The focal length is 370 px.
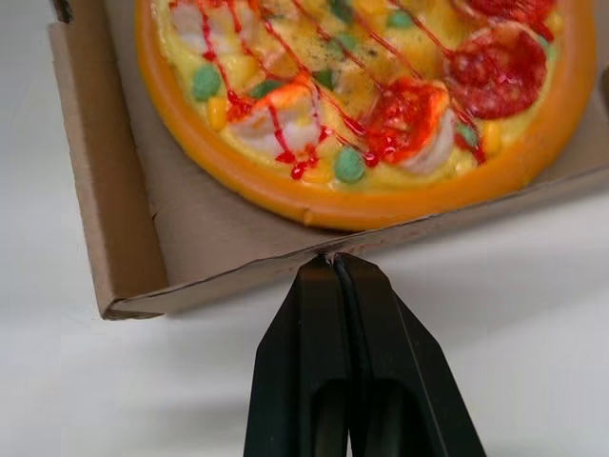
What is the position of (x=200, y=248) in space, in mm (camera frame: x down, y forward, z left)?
(7, 140, 40)

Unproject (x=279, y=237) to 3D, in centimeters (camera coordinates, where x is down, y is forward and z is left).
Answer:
(0.3, 13.6, 1.0)

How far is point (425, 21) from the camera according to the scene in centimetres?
13.5

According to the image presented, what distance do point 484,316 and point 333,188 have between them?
75mm

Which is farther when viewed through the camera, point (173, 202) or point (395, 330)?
point (173, 202)

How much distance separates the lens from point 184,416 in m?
0.129

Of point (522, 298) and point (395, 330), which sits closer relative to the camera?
point (395, 330)

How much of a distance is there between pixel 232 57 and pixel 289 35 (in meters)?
0.022

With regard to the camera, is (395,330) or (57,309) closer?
(395,330)

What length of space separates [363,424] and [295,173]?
8.0 centimetres

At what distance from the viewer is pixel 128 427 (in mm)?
129

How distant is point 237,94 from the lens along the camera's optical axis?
0.426ft

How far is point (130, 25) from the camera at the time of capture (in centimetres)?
15.4

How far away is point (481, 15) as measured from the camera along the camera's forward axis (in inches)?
5.33

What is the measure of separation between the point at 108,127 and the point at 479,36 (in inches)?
5.34

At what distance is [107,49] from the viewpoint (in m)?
0.146

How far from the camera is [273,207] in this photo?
0.399ft

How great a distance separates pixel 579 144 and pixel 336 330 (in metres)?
0.143

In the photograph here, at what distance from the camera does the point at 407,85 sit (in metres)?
0.126

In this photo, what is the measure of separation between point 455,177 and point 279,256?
0.063 m

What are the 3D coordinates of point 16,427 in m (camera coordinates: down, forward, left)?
(0.069, 0.128, 0.100)
